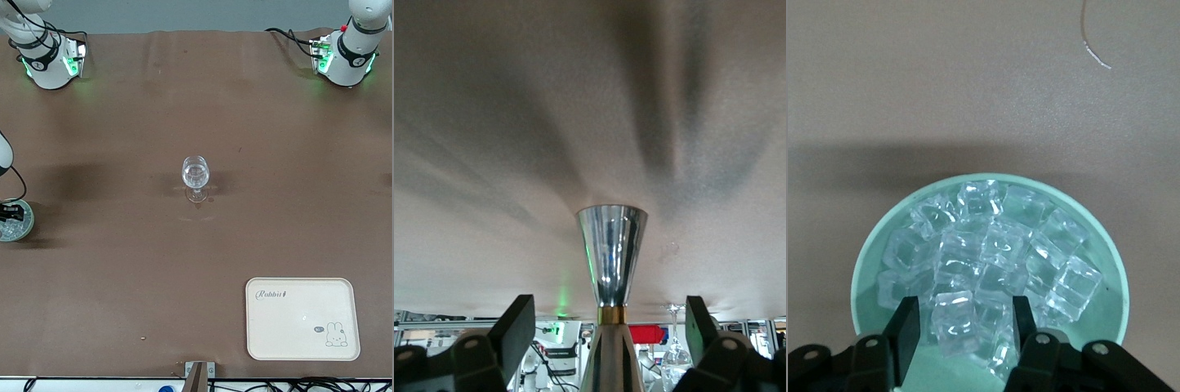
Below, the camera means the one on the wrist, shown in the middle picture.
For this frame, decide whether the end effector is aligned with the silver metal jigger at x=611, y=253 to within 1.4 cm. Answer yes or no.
No.
